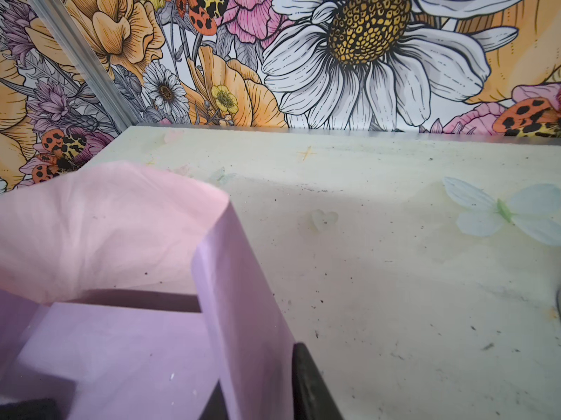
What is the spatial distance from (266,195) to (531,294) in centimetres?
29.2

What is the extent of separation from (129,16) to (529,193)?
2.252ft

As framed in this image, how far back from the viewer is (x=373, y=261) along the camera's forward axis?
0.845ft

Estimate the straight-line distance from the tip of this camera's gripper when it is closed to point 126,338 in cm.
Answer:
8.3

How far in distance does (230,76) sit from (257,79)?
6.1cm

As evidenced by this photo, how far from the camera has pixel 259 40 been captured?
39.9 centimetres

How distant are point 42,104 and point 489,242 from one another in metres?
0.832

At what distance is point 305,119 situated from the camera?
46.8 cm

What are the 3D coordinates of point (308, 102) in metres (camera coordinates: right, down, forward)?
(0.049, -0.181, 0.439)

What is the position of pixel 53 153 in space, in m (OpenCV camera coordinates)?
(-0.542, -0.128, 0.542)

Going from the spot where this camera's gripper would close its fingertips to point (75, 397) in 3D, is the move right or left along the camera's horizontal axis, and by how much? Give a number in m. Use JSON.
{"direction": "left", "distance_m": 0.094}

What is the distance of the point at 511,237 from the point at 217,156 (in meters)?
0.421

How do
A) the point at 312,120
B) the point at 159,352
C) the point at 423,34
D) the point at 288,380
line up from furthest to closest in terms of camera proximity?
the point at 312,120, the point at 423,34, the point at 159,352, the point at 288,380

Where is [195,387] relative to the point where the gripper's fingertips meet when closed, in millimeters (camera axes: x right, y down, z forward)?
(-34, 22, 13)

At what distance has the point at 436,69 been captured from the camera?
0.338 m

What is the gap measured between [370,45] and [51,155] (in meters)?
0.701

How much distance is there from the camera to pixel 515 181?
0.289 m

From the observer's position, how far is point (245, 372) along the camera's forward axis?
6.2cm

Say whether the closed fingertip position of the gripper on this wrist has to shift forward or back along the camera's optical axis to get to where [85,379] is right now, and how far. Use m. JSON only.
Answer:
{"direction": "forward", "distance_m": 0.018}

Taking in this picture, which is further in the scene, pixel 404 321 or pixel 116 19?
pixel 116 19

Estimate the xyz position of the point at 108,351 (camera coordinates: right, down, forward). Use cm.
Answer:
(-9.1, 7.1, 11.7)

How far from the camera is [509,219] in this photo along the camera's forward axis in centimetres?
26.0

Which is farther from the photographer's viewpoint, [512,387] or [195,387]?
[512,387]

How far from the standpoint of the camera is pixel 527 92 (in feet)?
1.054

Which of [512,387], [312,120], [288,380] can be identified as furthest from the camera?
[312,120]

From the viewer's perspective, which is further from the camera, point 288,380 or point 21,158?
point 21,158

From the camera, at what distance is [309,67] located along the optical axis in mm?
396
